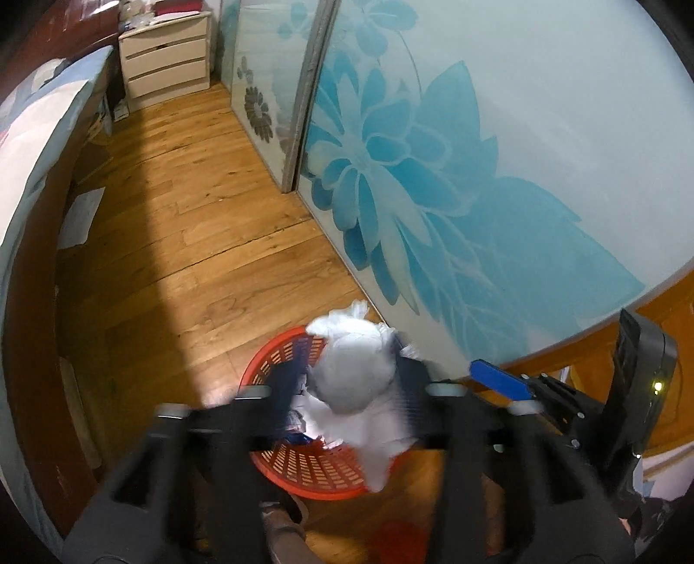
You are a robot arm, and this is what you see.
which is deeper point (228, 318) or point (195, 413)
point (228, 318)
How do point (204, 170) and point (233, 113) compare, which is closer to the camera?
point (204, 170)
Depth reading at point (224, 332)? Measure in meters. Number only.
0.609
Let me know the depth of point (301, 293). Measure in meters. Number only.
0.714
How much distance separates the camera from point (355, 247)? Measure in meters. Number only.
0.703
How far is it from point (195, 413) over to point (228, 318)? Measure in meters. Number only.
0.605
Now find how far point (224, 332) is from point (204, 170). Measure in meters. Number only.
0.625
